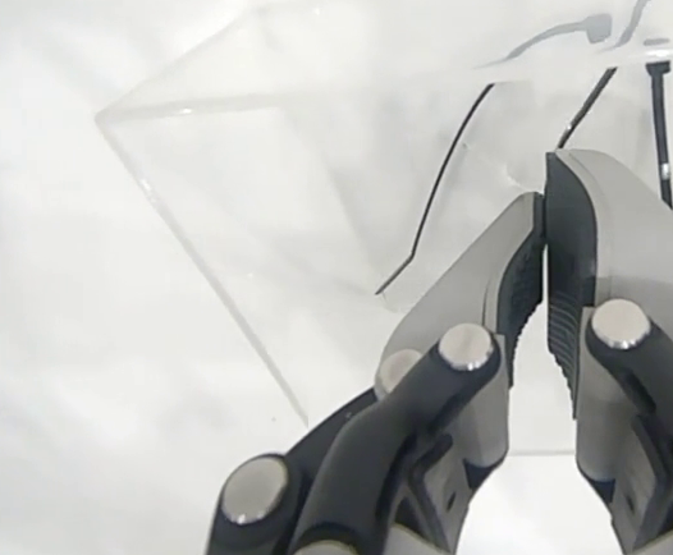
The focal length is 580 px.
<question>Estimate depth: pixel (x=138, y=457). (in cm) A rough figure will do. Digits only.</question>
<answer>28</answer>
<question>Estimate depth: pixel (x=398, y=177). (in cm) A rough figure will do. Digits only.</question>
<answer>14</answer>
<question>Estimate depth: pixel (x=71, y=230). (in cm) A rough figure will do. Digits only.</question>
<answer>19</answer>
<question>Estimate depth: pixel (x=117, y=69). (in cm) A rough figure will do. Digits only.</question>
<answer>14</answer>
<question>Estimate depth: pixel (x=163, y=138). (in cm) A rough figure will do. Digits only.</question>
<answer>15</answer>
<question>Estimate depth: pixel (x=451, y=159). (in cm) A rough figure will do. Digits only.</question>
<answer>13</answer>
